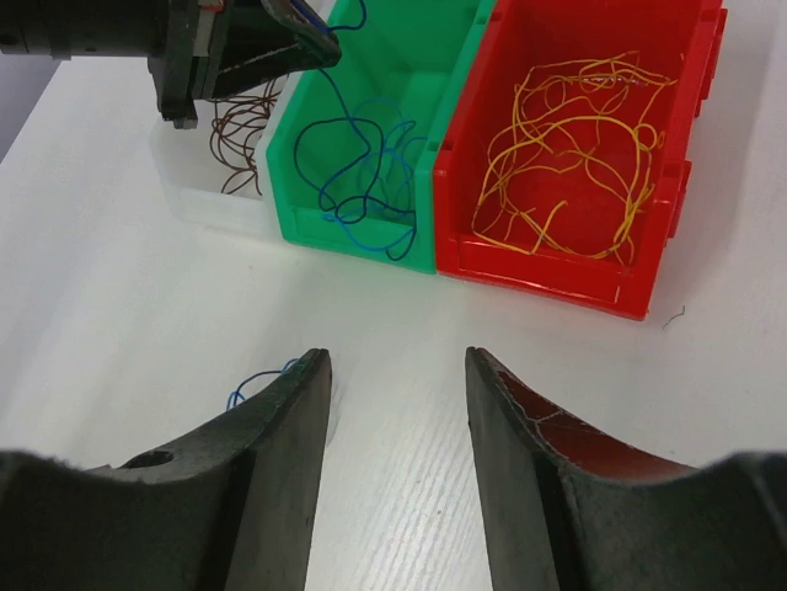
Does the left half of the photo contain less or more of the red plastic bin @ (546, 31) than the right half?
less

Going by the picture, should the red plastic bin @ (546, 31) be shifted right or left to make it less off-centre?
left

